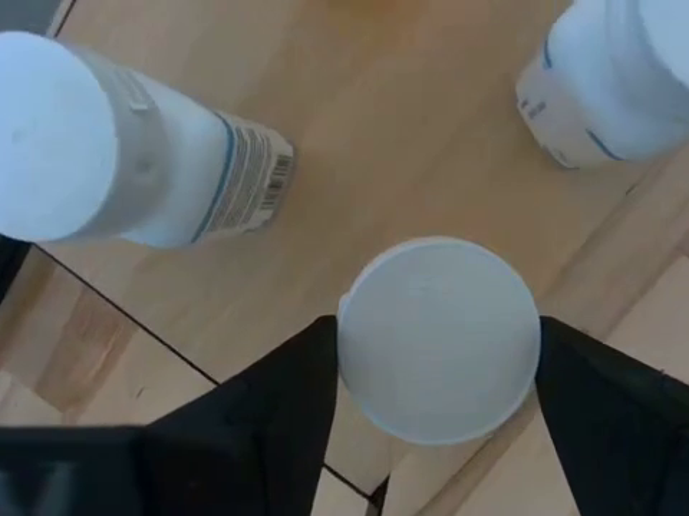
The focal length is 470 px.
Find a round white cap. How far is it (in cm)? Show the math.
Pixel: (27, 142)
Edge pixels: (27, 33), (27, 240)
Span in the image = 240 − 33 = 207 px
Physical span ≈ 3.6 cm
Distance = focal length × physical span / span in the image = 470 × 3.6 / 207 = 8.2 cm
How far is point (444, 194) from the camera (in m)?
0.161
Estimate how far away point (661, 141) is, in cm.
9.4
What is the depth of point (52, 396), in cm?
23.9
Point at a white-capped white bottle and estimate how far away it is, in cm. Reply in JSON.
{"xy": [649, 69], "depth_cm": 7.7}
